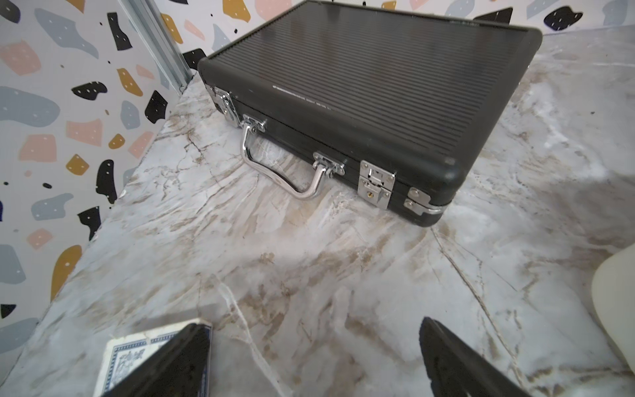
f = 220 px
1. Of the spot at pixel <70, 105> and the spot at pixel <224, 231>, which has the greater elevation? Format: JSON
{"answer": "spot at pixel <70, 105>"}
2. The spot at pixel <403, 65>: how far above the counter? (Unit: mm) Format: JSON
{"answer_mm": 66}
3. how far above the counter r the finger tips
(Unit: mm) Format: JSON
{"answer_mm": 70}
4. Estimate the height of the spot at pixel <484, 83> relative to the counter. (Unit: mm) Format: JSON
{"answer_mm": 66}
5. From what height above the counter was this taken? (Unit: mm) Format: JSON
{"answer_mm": 176}
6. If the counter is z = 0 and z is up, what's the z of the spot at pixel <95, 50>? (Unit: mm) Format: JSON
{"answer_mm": 78}
